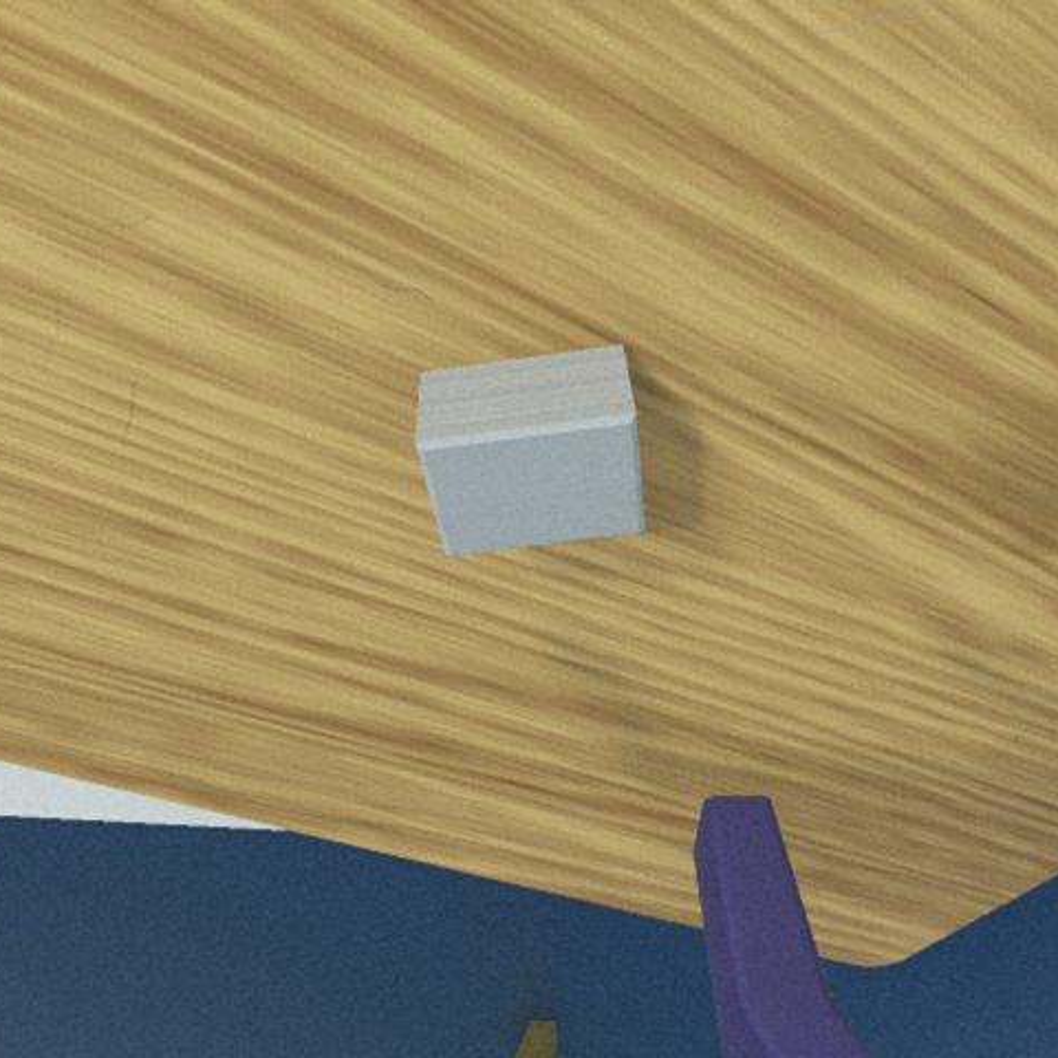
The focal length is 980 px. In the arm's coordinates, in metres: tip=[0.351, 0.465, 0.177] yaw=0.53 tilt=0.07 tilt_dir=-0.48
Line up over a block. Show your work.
Block: at (532, 450)
Where the gripper would land: (385, 304)
Gap right in the image ≈ 0.032 m
Gap up in the image ≈ -0.019 m
Image right, in the arm's axes = (cos(yaw), sin(yaw)) = (cos(0.53), sin(0.53)) = (0.863, 0.506)
Image up, in the arm's axes = (-sin(yaw), cos(yaw)) = (-0.506, 0.863)
Move = gap right × image right + gap up × image up = 0.032 × (0.863, 0.506) + (-0.019) × (-0.506, 0.863) = (0.037, 0.000) m
Goal = tip + move = (0.351, 0.465) + (0.037, 0.000) = (0.388, 0.465) m
Length of the move = √(0.037² + 0.000²) = 0.037 m
Lined up already (within 0.02 m)? 0.037 ≥ 0.02, so no
